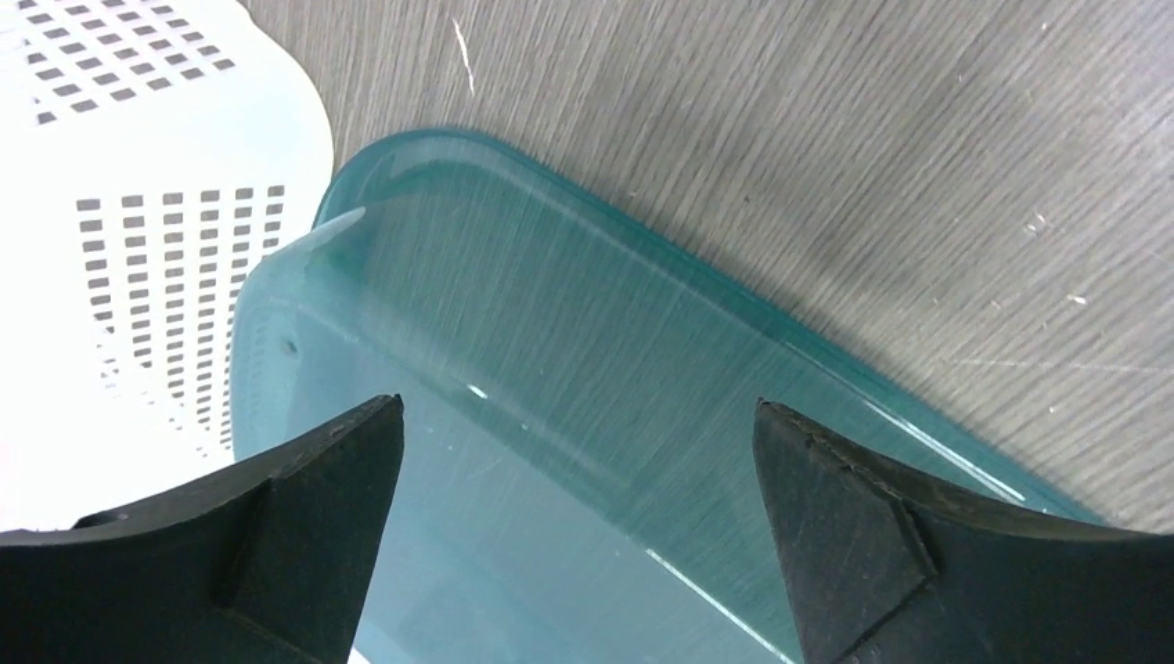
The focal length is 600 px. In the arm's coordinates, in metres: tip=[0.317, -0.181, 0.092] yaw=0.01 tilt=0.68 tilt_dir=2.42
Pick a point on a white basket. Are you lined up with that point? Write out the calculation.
White basket: at (169, 152)
Going straight down, the gripper lands at: (691, 306)
Offset right in the picture ~ -0.200 m
Offset up in the picture ~ 0.045 m
Picture right, in the arm's axes = (cos(yaw), sin(yaw)) = (cos(0.01), sin(0.01)) = (1.000, 0.010)
Picture up, in the arm's axes = (-sin(yaw), cos(yaw)) = (-0.010, 1.000)
Move = offset right * picture right + offset up * picture up = -0.200 * (1.000, 0.010) + 0.045 * (-0.010, 1.000) = (-0.200, 0.043) m
New position = tip + move = (0.317, -0.181) + (-0.200, 0.043) = (0.117, -0.138) m
Distance to move = sqrt((-0.200)**2 + 0.043**2) = 0.205 m
Lined up (within 0.02 m)? 0.205 >= 0.02, so no
